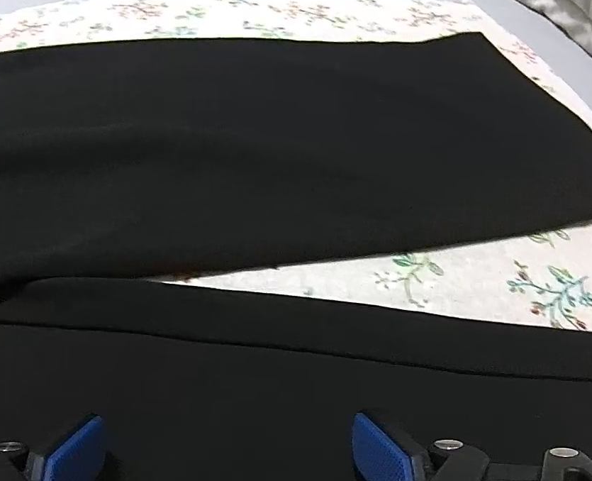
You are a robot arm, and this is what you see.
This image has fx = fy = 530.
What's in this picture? Black fabric lies over a white cloth with a flower print, with two gripper fingers at the bottom edge.
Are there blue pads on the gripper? Yes, there are.
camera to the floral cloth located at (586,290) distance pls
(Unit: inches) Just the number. 8.3
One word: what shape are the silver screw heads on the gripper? Round
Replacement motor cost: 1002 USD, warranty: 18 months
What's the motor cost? 1002 USD
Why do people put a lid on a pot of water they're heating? It traps heat so the water boils faster.
